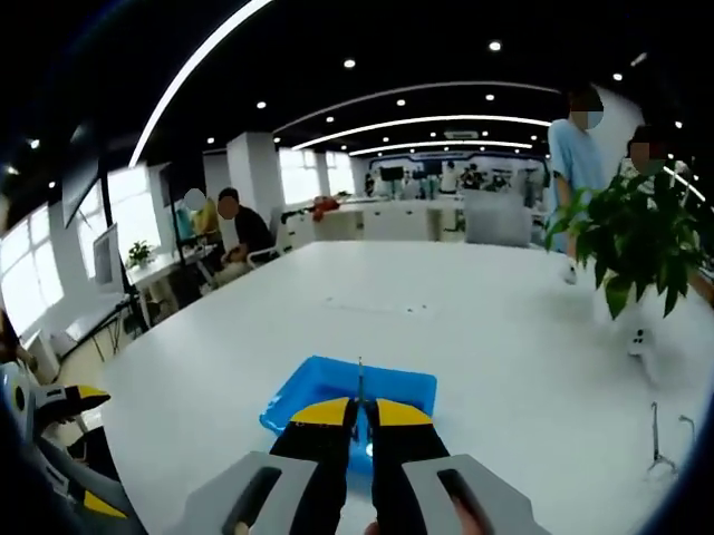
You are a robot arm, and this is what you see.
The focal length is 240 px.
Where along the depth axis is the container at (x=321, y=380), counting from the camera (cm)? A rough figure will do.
30 centimeters
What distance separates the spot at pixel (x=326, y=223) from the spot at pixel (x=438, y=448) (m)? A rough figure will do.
3.27 meters
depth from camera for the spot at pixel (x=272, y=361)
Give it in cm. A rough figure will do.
37 centimeters
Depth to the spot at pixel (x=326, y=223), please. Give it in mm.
3170 millimeters
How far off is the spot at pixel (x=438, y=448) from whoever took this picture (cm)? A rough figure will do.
6 centimeters
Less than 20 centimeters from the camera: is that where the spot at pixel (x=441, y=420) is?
no
